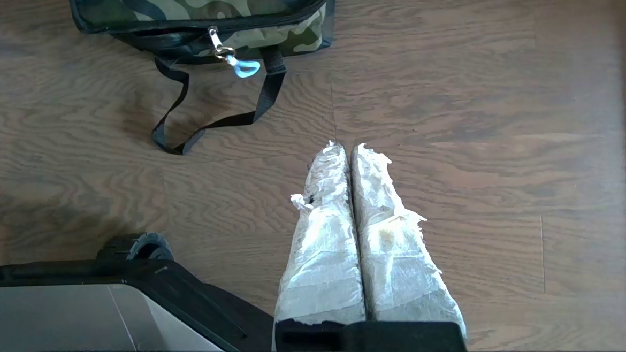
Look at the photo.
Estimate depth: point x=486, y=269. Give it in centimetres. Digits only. 54.9
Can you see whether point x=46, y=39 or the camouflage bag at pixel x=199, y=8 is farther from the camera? point x=46, y=39
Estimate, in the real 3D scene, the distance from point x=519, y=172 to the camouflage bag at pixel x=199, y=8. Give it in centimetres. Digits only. 51.1
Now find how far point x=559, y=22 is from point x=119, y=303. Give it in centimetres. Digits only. 69.5
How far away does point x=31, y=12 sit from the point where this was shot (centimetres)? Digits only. 60.4
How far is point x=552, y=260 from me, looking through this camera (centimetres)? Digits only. 53.9
